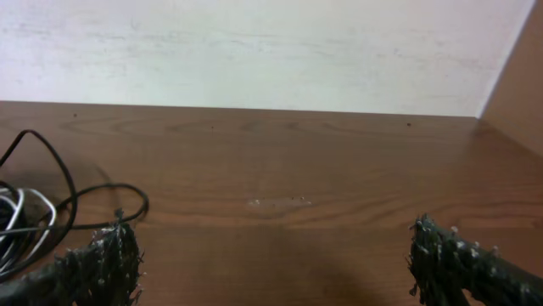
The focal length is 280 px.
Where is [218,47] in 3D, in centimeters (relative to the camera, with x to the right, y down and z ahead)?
(-10.0, -20.6, 54.0)

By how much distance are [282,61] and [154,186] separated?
351 mm

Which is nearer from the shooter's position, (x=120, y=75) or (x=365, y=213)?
(x=365, y=213)

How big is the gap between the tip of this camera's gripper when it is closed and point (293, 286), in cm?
19.2

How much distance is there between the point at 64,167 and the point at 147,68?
0.823 ft

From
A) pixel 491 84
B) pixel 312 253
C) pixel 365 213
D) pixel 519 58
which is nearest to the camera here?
pixel 312 253

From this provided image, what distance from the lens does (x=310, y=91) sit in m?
0.597

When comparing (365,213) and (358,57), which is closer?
(365,213)

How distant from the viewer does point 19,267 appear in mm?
255

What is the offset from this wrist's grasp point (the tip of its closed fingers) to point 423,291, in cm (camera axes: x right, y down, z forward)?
(4.8, 0.8, -1.0)

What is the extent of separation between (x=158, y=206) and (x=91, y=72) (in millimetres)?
378

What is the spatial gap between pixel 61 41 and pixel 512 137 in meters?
0.915

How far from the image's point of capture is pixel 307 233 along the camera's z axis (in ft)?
1.043

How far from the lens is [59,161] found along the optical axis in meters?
0.404

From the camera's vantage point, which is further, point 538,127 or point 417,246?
point 538,127

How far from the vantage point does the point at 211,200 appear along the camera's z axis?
1.171ft

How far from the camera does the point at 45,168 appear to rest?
39.3cm

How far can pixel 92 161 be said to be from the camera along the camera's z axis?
414mm

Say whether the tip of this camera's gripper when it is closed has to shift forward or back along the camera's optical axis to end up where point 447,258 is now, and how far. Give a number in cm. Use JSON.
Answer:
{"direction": "back", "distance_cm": 2.1}

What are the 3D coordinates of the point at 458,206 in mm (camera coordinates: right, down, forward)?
(258, 75, 372)

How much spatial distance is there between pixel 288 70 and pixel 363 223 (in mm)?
355

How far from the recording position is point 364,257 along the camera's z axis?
29.4 cm

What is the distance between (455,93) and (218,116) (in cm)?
53.2

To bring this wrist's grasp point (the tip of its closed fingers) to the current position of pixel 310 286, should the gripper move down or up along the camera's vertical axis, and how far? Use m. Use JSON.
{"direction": "down", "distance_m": 0.094}

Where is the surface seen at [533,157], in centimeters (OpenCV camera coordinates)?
(48.6, 1.1, 50.2)

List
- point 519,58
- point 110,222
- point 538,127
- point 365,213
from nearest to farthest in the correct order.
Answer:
1. point 110,222
2. point 365,213
3. point 538,127
4. point 519,58

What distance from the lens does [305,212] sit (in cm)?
34.6
